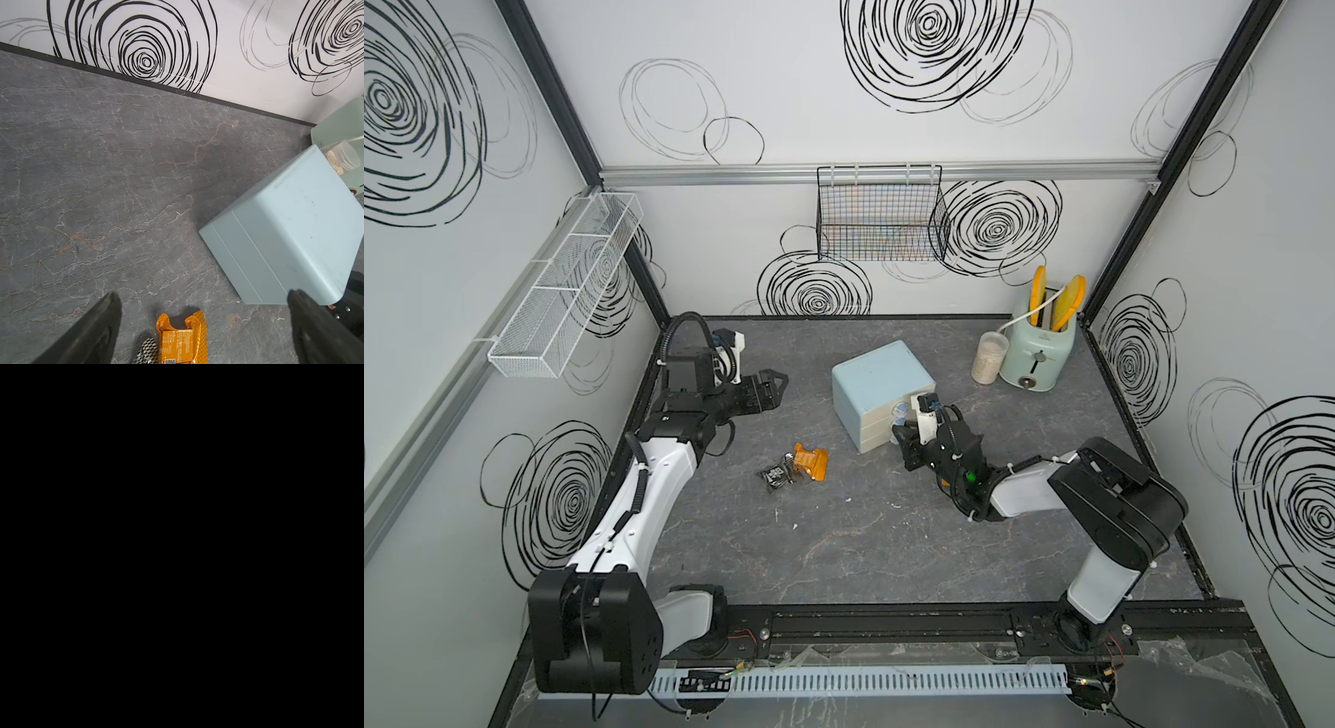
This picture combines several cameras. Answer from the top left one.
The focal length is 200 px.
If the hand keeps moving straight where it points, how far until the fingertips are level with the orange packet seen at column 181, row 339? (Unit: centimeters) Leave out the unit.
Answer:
8.4
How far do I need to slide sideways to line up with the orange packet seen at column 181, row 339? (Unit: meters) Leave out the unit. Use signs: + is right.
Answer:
-0.029
